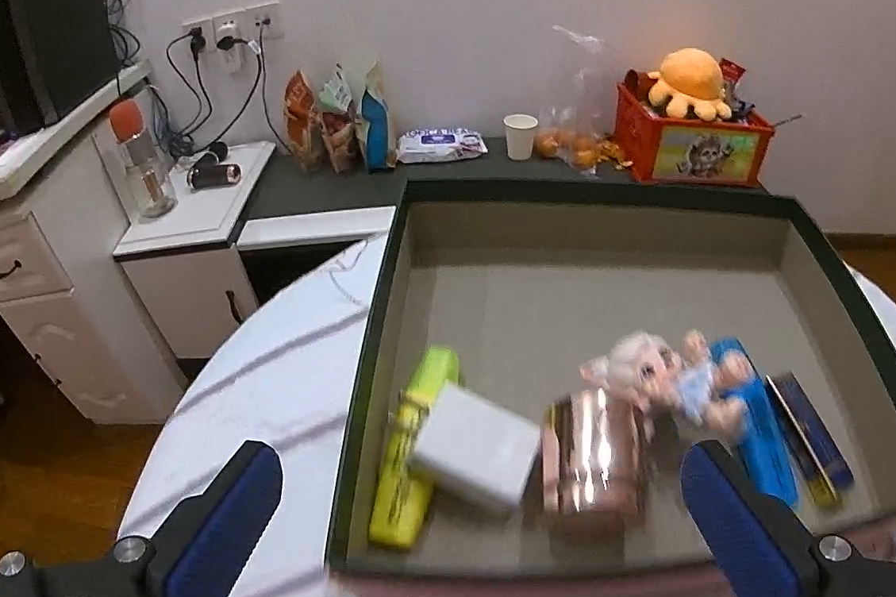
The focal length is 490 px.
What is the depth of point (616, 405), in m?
0.198
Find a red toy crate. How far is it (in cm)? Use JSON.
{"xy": [667, 148], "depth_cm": 94.3}
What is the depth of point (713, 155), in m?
0.955
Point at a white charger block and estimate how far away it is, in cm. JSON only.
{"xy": [473, 446], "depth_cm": 19.9}
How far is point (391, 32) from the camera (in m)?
0.943
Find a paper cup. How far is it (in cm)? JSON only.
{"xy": [521, 127], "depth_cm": 101.5}
